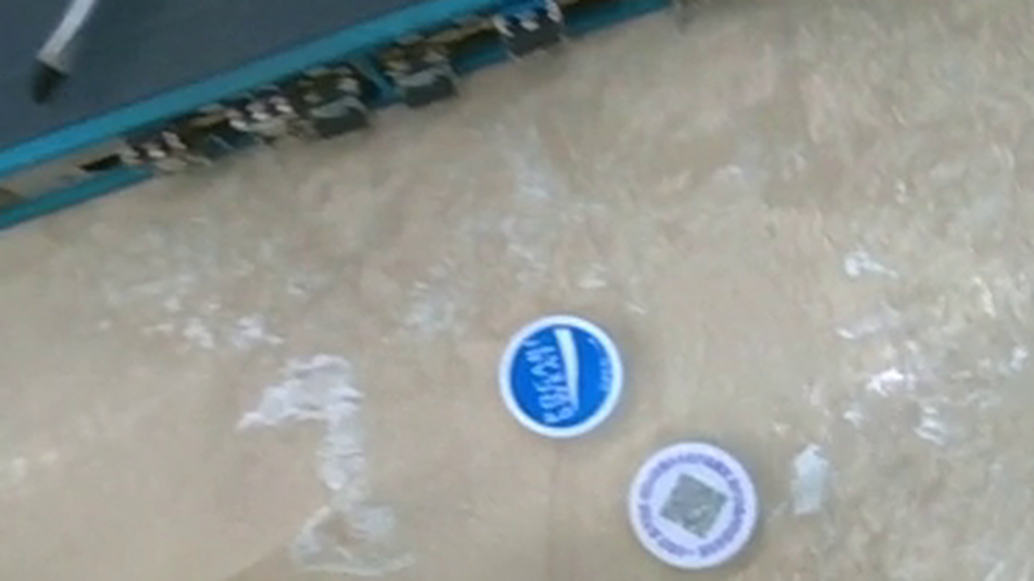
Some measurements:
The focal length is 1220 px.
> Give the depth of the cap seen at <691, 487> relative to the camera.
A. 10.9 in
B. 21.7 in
A
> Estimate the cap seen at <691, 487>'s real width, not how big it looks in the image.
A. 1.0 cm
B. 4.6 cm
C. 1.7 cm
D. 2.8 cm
D
